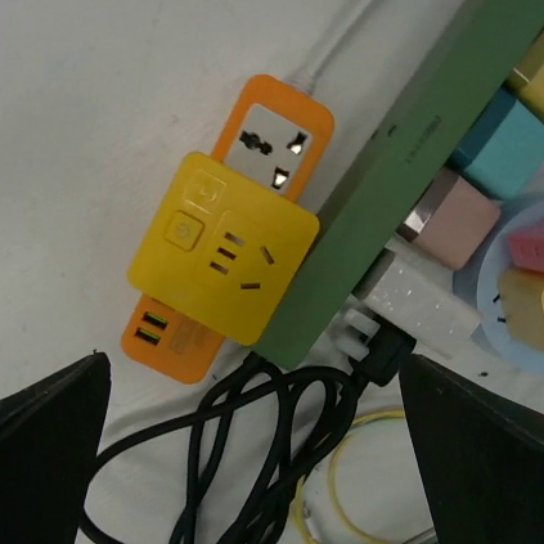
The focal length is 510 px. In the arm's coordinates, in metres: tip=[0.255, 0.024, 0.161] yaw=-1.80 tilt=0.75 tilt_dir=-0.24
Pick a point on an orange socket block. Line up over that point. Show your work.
Orange socket block: at (185, 347)
Where the gripper would land: (255, 336)
Error right in the image ≈ -0.036 m
Error up in the image ≈ -0.017 m
Image right, in the arm's axes = (cos(yaw), sin(yaw)) = (cos(-1.80), sin(-1.80)) = (-0.227, -0.974)
Image up, in the arm's axes = (-sin(yaw), cos(yaw)) = (0.974, -0.227)
Move = error right × image right + error up × image up = -0.036 × (-0.227, -0.974) + (-0.017) × (0.974, -0.227) = (-0.008, 0.039) m
Target = tip + move = (0.255, 0.024) + (-0.008, 0.039) = (0.247, 0.063) m
Length of the move = √((-0.008)² + 0.039²) = 0.040 m
Lined up to begin with (within 0.02 m)? 0.040 ≥ 0.02, so no
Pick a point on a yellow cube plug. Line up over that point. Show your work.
Yellow cube plug: at (539, 302)
Where the gripper would land: (255, 336)
Error right in the image ≈ 0.131 m
Error up in the image ≈ 0.010 m
Image right, in the arm's axes = (cos(yaw), sin(yaw)) = (cos(-1.80), sin(-1.80)) = (-0.227, -0.974)
Image up, in the arm's axes = (-sin(yaw), cos(yaw)) = (0.974, -0.227)
Move = error right × image right + error up × image up = 0.131 × (-0.227, -0.974) + 0.010 × (0.974, -0.227) = (-0.020, -0.130) m
Target = tip + move = (0.255, 0.024) + (-0.020, -0.130) = (0.235, -0.106) m
Length of the move = √((-0.020)² + (-0.130)²) = 0.132 m
Lined up to begin with (within 0.02 m)? 0.132 ≥ 0.02, so no
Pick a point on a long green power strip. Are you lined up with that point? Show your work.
Long green power strip: at (497, 23)
Where the gripper would land: (255, 336)
Error right in the image ≈ 0.106 m
Error up in the image ≈ 0.134 m
Image right, in the arm's axes = (cos(yaw), sin(yaw)) = (cos(-1.80), sin(-1.80)) = (-0.227, -0.974)
Image up, in the arm's axes = (-sin(yaw), cos(yaw)) = (0.974, -0.227)
Move = error right × image right + error up × image up = 0.106 × (-0.227, -0.974) + 0.134 × (0.974, -0.227) = (0.106, -0.134) m
Target = tip + move = (0.255, 0.024) + (0.106, -0.134) = (0.361, -0.110) m
Length of the move = √(0.106² + (-0.134)²) = 0.171 m
Lined up (within 0.02 m)? 0.171 ≥ 0.02, so no
